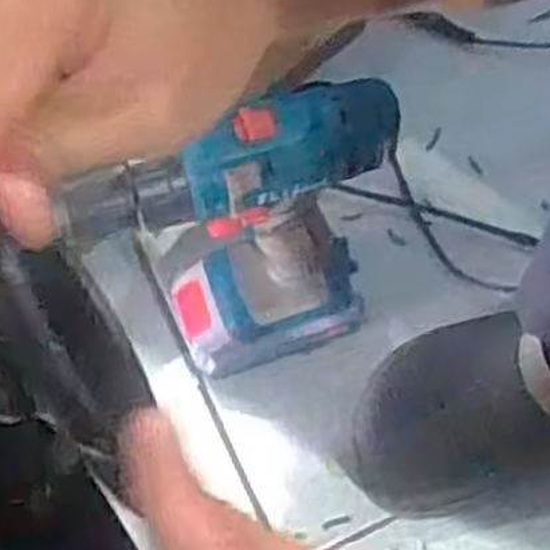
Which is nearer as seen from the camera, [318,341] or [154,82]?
[154,82]

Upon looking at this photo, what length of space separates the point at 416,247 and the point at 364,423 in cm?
13.0

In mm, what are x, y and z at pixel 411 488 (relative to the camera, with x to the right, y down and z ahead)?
(81, 127, 621)

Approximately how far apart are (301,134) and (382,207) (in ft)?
0.707

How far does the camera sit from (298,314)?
627mm

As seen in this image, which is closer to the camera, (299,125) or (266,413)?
(299,125)

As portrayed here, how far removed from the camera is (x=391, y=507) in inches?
24.23

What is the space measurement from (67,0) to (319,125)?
28.3 centimetres

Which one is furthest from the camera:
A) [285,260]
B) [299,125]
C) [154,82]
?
[285,260]

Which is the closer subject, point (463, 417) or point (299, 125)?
point (299, 125)

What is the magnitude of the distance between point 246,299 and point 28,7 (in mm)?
401

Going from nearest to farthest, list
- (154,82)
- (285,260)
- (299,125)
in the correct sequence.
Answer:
1. (154,82)
2. (299,125)
3. (285,260)

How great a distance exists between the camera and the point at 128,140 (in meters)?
0.250

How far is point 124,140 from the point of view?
0.250 meters

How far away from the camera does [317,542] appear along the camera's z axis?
0.614 metres

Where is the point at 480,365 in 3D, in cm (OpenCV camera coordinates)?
(12.8, 5.6, 64.6)

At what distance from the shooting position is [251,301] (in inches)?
24.34

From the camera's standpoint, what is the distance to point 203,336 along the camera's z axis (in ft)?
2.047

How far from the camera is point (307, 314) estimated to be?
629 mm

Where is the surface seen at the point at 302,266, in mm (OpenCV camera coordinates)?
(17, -6, 623)

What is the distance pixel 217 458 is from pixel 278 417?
2.35 inches

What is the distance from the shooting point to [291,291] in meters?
0.623

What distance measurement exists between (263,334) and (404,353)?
0.304 ft
